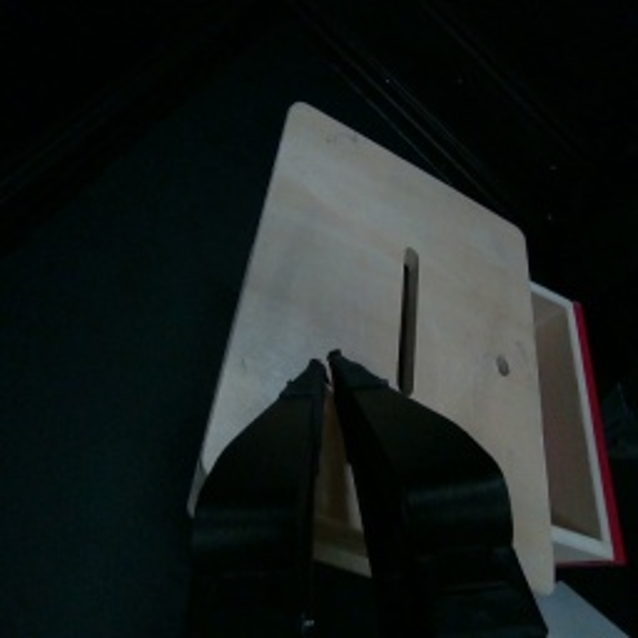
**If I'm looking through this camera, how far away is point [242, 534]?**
about 0.070 m

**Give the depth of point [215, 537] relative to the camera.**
about 0.069 m

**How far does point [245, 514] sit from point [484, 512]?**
about 0.044 m

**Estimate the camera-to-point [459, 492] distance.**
about 0.072 m

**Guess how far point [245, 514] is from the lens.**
about 0.070 m

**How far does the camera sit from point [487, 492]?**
about 0.072 m

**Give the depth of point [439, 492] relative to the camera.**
about 0.072 m

